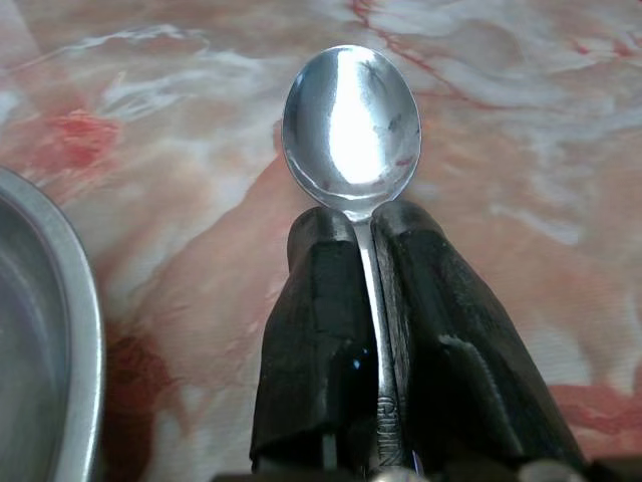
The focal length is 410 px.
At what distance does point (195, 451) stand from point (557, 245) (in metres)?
0.120

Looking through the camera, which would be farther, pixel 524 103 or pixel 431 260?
pixel 524 103

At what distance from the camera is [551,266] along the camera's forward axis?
124 millimetres

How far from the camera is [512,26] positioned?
0.247 meters

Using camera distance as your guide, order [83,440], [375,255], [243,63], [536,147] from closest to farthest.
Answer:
[83,440]
[375,255]
[536,147]
[243,63]

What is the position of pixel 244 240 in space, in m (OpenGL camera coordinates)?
(-0.024, -0.002, -0.130)

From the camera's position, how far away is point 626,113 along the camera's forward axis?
0.184 metres

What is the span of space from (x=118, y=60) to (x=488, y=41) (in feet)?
0.672

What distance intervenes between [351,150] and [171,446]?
9.6cm

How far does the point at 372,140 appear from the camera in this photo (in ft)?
0.432

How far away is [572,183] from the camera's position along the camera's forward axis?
15.1 cm

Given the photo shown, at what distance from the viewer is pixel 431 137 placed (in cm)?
16.7

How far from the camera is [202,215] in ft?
0.452

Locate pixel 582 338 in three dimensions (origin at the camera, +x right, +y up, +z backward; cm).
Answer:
(7.0, -2.8, -10.8)

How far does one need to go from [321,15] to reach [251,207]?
178 millimetres

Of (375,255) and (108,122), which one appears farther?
(108,122)

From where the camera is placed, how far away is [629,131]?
0.175 metres

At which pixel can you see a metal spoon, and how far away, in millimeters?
(350, 121), 131 millimeters
